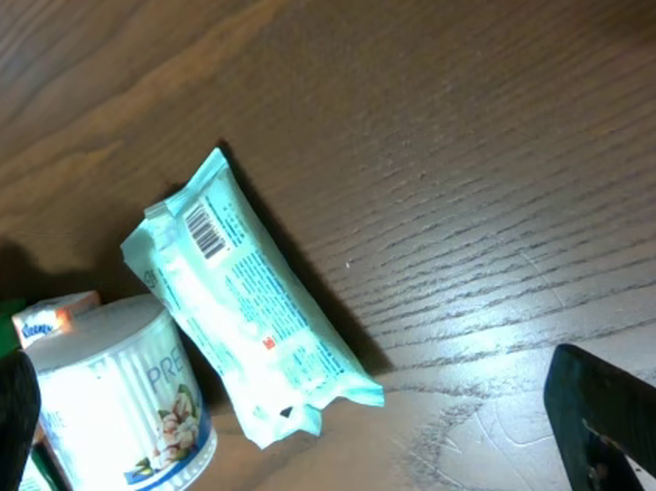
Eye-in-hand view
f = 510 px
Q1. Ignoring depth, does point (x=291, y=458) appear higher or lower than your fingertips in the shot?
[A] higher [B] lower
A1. B

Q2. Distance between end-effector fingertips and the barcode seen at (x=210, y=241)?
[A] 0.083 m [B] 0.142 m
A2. B

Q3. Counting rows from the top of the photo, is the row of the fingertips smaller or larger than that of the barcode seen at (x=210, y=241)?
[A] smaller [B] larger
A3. B

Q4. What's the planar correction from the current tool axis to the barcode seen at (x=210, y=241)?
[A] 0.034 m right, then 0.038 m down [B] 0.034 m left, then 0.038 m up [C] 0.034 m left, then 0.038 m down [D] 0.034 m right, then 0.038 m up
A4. C

